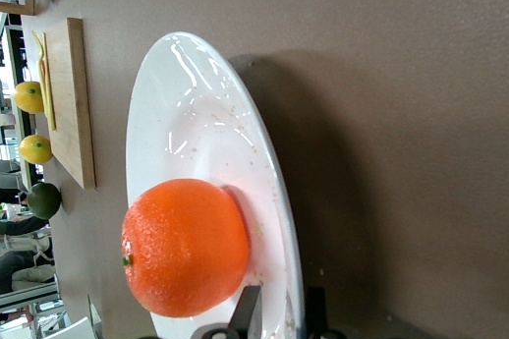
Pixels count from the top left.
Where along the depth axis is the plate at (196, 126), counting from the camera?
It's about 22.2 centimeters away.
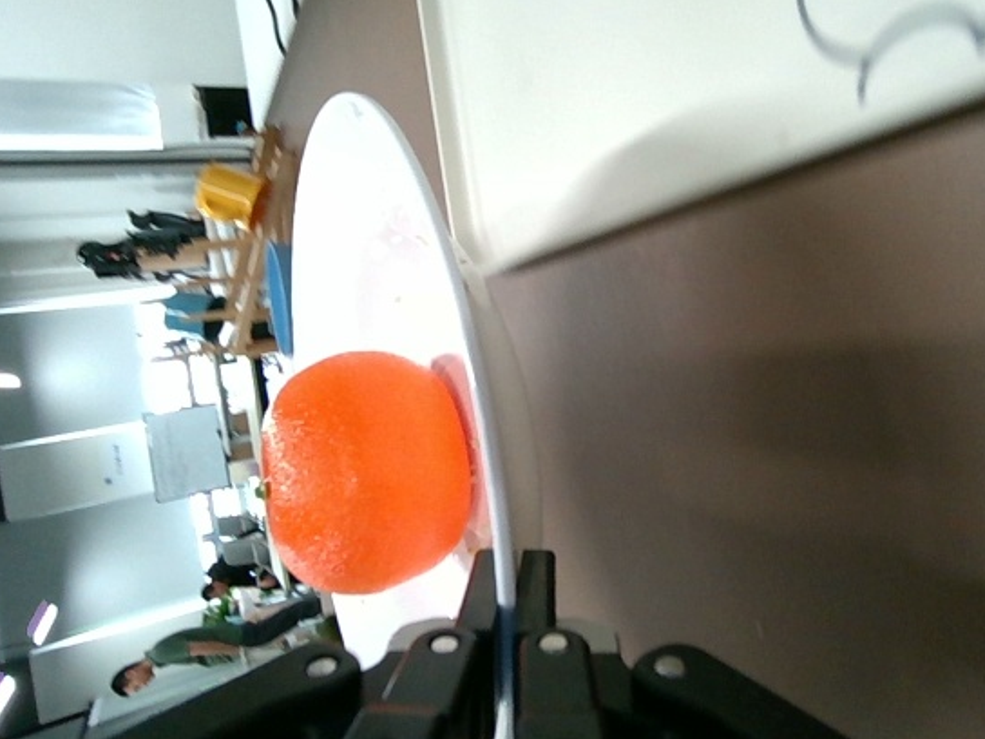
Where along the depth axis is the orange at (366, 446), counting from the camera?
It's about 18.1 centimeters away.
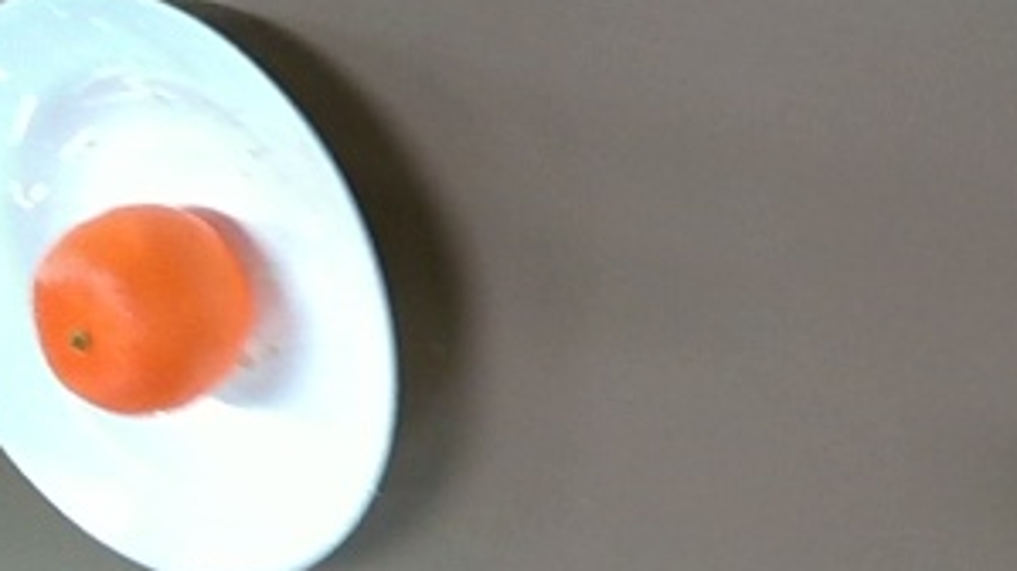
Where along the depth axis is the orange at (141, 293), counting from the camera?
It's about 43.6 centimeters away.
